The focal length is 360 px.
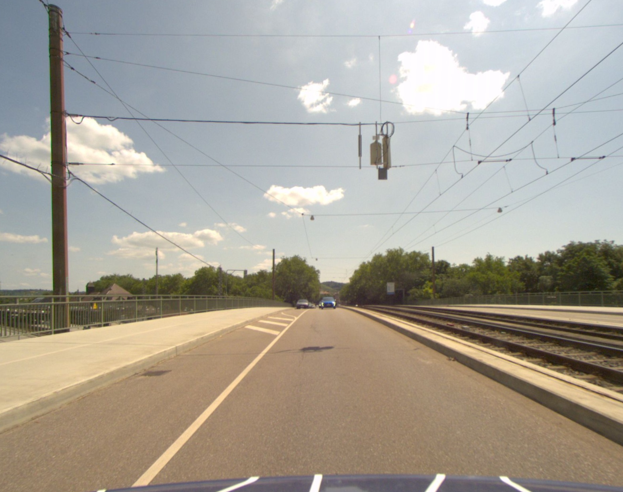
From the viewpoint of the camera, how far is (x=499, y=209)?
90.3 feet

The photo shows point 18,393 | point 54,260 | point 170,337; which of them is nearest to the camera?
point 18,393

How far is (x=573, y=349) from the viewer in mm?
7779

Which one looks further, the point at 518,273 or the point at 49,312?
the point at 518,273

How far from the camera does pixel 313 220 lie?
2836 cm

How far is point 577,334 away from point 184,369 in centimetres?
1054

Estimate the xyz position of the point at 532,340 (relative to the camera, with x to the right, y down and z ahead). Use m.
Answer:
(5.95, 2.55, 9.39)

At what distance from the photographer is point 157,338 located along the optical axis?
1152cm

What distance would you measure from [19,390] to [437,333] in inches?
419

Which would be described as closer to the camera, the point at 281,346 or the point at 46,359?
the point at 46,359

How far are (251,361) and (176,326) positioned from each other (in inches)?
327

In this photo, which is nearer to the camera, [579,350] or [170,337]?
[579,350]

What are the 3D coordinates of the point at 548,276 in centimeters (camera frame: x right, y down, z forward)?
(4936, 644, 7437)

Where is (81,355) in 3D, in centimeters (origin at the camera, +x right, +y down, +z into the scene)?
(-544, 260, 841)

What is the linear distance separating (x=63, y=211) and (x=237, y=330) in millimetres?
7800

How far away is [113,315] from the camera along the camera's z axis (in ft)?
47.2

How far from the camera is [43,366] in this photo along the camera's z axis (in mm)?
7140

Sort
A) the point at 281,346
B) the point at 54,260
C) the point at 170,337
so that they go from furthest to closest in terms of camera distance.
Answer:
the point at 54,260, the point at 170,337, the point at 281,346

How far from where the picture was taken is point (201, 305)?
987 inches

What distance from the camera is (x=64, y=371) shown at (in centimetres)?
676

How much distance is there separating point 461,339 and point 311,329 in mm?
7178

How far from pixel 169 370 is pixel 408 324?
30.6 ft

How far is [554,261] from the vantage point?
71790mm
